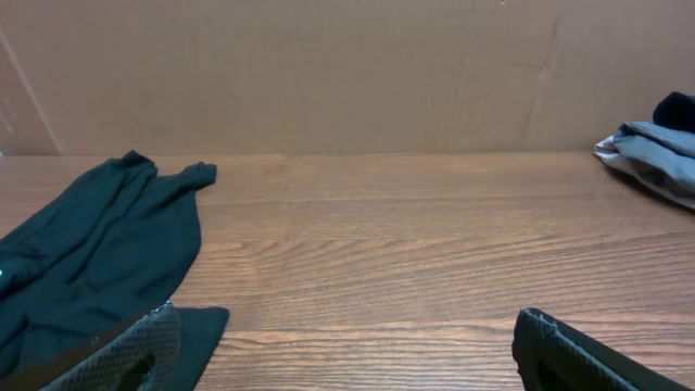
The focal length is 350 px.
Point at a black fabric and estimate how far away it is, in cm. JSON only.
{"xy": [674, 113], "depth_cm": 51.1}
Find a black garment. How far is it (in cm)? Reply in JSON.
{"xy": [98, 256], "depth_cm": 35.6}
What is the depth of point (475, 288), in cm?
34.1
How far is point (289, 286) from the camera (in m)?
0.34
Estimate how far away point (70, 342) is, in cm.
27.0
